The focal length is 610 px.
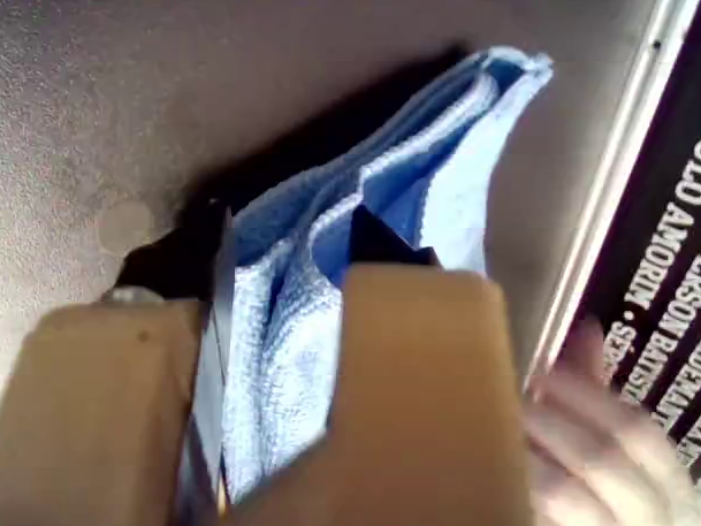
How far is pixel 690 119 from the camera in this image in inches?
21.37

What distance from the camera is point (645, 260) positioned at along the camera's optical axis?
662mm

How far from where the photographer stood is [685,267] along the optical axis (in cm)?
63.8

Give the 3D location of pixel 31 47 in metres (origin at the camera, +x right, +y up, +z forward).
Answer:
(-0.085, 0.057, 0.157)

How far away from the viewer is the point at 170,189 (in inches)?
8.35

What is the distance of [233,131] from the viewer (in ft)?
0.72

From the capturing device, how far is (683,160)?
57.1 cm

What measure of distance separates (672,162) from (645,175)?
29 millimetres

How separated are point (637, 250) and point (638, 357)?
0.546 feet

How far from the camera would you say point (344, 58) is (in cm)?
24.0

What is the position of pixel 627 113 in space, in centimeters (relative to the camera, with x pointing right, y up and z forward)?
(21.9, 11.8, 48.7)

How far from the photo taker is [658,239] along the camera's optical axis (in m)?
0.64

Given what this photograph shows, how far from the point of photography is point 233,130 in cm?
21.9

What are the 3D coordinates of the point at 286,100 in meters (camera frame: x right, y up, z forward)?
(-0.024, 0.061, 0.228)
